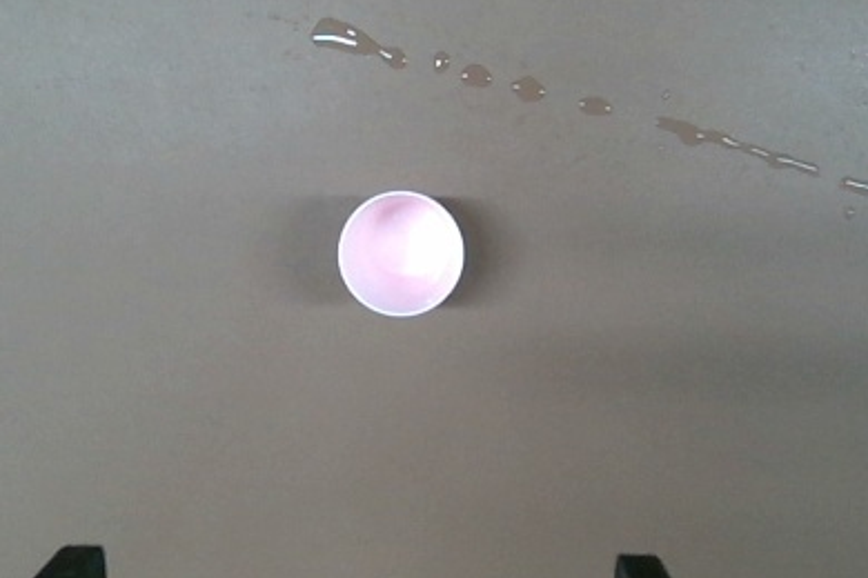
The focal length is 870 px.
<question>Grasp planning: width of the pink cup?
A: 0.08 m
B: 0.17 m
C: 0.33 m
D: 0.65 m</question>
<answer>A: 0.08 m</answer>
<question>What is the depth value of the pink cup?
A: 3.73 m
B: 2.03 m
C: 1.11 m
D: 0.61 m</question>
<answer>D: 0.61 m</answer>
